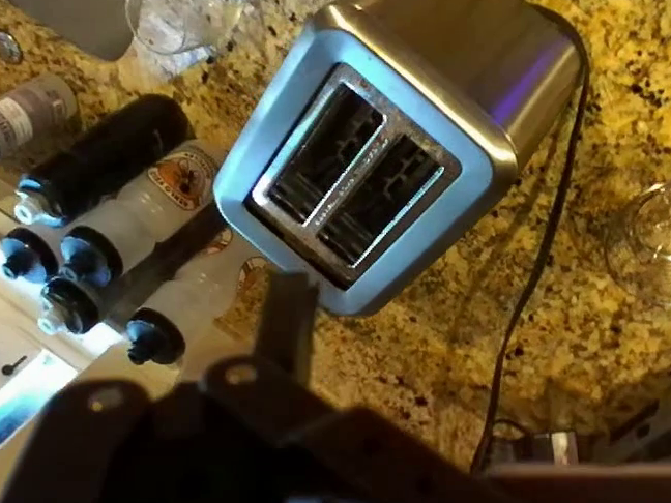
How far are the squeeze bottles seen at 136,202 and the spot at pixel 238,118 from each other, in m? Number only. 0.153
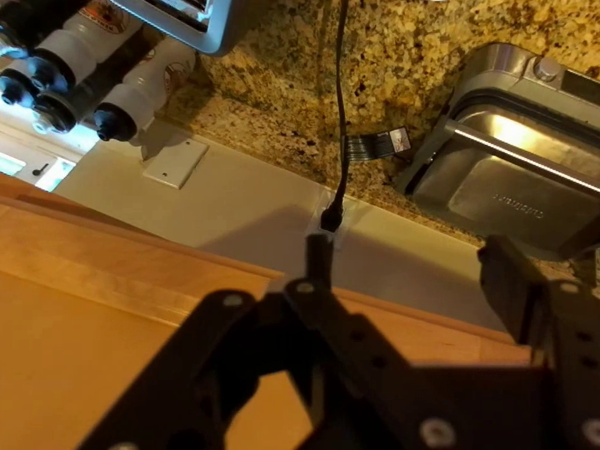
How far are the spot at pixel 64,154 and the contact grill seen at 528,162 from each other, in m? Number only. 0.784
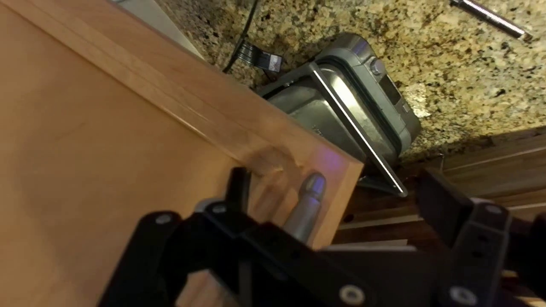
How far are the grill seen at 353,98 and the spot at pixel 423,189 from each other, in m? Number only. 0.518
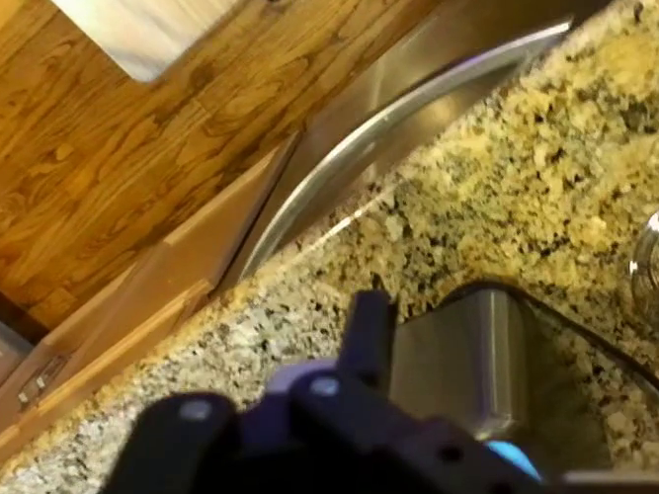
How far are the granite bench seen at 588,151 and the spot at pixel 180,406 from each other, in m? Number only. 0.555
